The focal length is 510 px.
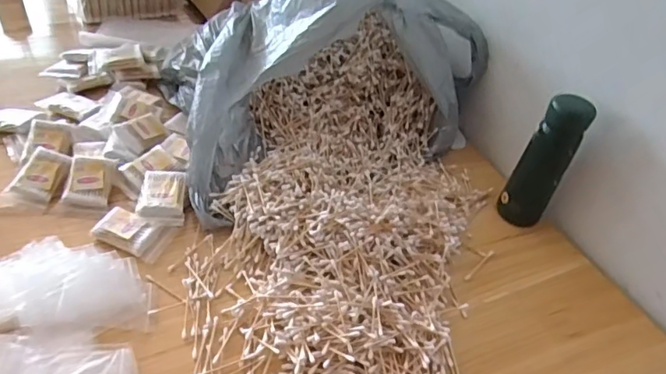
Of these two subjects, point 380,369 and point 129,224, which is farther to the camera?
point 129,224

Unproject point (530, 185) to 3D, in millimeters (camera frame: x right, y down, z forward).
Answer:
(256, -2, 676)

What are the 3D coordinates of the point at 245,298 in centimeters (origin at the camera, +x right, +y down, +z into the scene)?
(-10.0, 12.8, 57.4)

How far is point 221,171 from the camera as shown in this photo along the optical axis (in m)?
0.675

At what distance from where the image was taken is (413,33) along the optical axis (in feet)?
2.487

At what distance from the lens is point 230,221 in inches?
25.36

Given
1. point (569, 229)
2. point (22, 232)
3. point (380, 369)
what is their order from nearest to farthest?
point (380, 369) → point (22, 232) → point (569, 229)

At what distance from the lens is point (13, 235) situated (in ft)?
1.995

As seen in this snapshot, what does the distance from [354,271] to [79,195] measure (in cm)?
37.0

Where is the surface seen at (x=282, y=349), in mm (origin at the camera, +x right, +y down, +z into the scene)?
(-53, 170, 524)

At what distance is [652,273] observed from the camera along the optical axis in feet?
1.998

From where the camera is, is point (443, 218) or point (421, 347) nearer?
point (421, 347)

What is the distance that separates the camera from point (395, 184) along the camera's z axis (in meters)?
0.727

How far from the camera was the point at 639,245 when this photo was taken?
618mm

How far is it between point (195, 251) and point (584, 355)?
0.467 metres

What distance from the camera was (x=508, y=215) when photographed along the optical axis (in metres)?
0.705

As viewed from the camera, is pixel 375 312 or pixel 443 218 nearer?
pixel 375 312

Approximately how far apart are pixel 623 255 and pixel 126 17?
98.2 centimetres

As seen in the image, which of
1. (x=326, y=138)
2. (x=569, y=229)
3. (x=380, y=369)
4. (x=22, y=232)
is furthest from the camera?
(x=326, y=138)

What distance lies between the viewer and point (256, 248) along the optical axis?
0.629 metres

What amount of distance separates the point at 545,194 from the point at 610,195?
7.3 cm

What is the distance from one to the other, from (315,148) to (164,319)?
1.075 feet

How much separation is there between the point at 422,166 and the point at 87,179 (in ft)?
1.540
